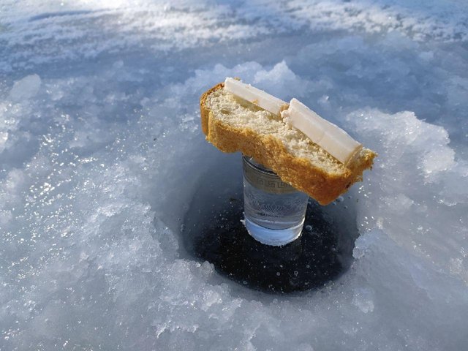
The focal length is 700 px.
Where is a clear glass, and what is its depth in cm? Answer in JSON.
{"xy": [271, 205], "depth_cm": 52.4}
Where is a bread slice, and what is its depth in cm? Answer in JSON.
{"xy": [277, 145], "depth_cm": 47.3}
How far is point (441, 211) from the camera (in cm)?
55.5
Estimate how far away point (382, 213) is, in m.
0.558
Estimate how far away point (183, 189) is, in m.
0.584
